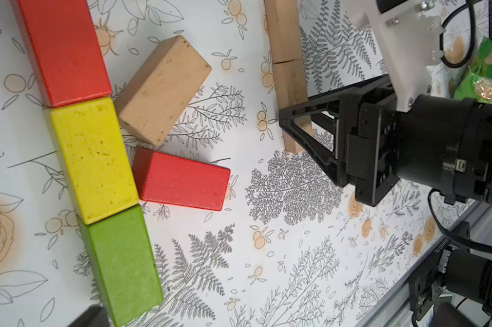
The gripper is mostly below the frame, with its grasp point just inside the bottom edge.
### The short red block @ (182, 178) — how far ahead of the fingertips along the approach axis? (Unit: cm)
11.0 cm more.

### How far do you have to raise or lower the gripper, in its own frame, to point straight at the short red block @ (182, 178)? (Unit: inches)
The up/down offset of the short red block @ (182, 178) from the tool axis, in the gripper frame, is 1.1 in down.

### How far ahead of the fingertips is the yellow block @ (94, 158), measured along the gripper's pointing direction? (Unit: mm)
About 86 mm.

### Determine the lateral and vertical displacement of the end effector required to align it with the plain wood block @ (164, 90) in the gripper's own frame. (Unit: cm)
It's 5.9 cm to the left and 2.2 cm up.

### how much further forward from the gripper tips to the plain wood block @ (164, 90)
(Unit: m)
The plain wood block @ (164, 90): 0.122 m.

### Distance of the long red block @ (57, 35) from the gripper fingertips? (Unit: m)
About 0.152 m straight-line.

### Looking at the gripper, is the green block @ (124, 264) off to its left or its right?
Left!

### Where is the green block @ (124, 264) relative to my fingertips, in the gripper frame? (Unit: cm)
The TCP reaches the green block @ (124, 264) after a tool-frame translation of 7.9 cm to the left, 5.7 cm down and 7.2 cm forward.

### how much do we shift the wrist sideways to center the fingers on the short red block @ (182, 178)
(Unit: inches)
Maybe 2.0 in to the left.

